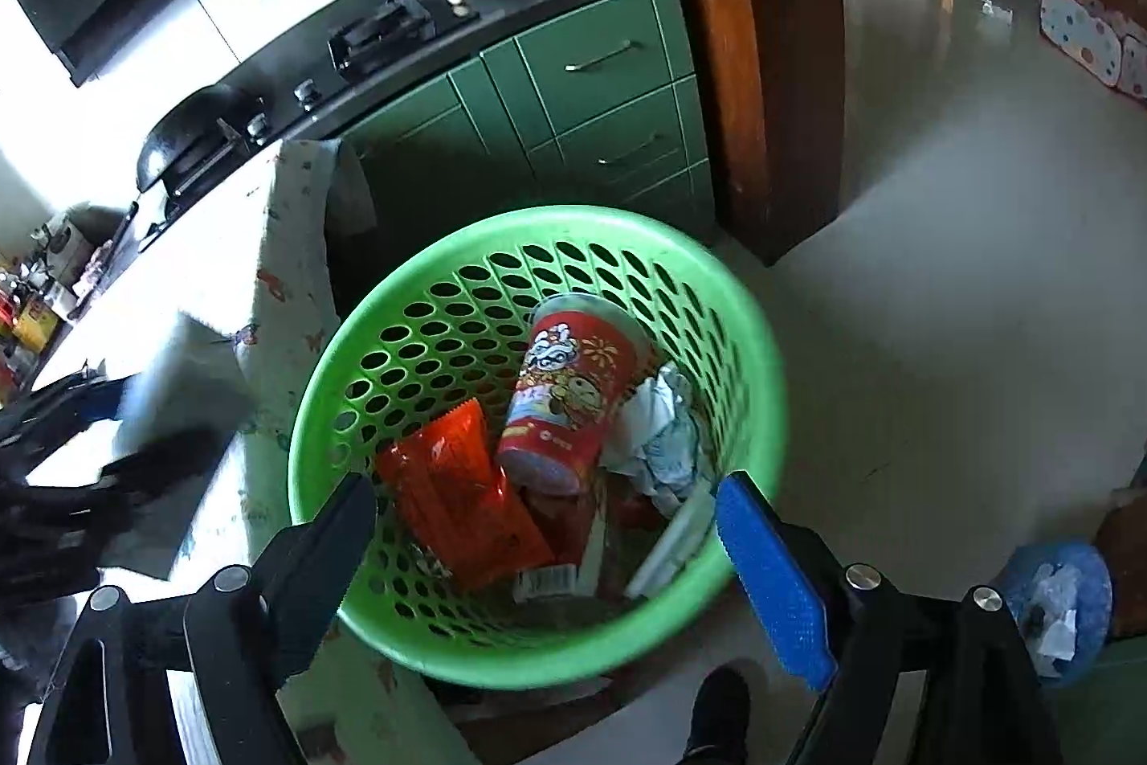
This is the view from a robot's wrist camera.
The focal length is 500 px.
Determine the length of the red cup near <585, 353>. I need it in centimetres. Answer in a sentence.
The object referred to as the red cup near <585, 353> is roughly 13.1 centimetres long.
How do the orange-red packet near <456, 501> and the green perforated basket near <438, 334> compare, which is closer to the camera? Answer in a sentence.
Between the orange-red packet near <456, 501> and the green perforated basket near <438, 334>, the one more in the foreground is the orange-red packet.
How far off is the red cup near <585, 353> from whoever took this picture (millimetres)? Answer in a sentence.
The distance between the lens and the red cup near <585, 353> is 310 millimetres.
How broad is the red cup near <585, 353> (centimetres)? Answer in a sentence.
Measured across, the red cup near <585, 353> comes to 6.4 centimetres.
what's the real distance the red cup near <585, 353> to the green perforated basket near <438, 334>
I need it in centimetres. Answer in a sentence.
The 3D distance between the red cup near <585, 353> and the green perforated basket near <438, 334> comes to 10.9 centimetres.
